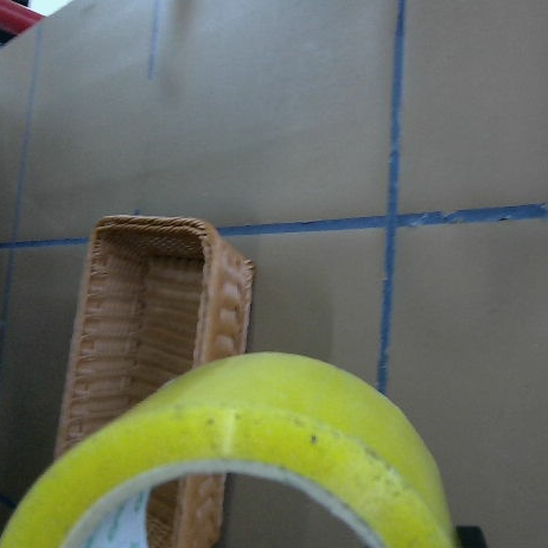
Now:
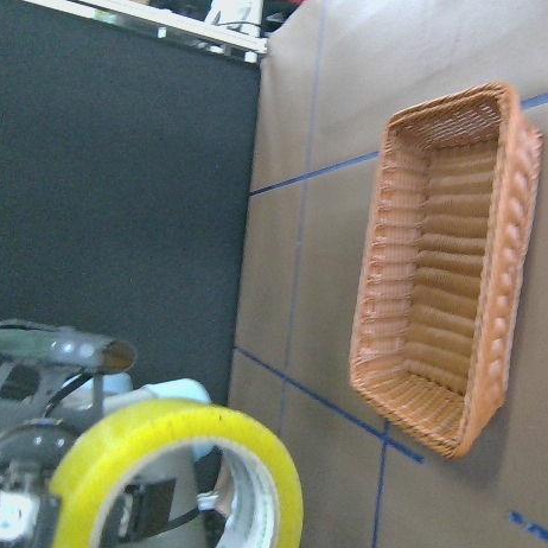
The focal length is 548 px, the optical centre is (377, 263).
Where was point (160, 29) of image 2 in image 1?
out of view
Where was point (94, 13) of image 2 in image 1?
out of view
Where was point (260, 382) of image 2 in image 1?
hidden
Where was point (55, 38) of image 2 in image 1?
out of view
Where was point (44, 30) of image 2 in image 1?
out of view
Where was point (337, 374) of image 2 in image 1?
hidden
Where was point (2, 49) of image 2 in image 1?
out of view
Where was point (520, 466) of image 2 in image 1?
out of view
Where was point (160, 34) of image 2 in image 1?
out of view
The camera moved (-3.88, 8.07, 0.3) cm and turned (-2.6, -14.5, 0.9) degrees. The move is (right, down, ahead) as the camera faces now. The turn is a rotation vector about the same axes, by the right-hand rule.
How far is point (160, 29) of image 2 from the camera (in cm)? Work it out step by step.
Same point in image 1: out of view, so can't triangulate
Depth by eye ≈ 134.4 cm
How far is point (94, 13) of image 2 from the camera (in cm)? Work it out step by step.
Same point in image 1: out of view, so can't triangulate
Depth by eye ≈ 128.9 cm
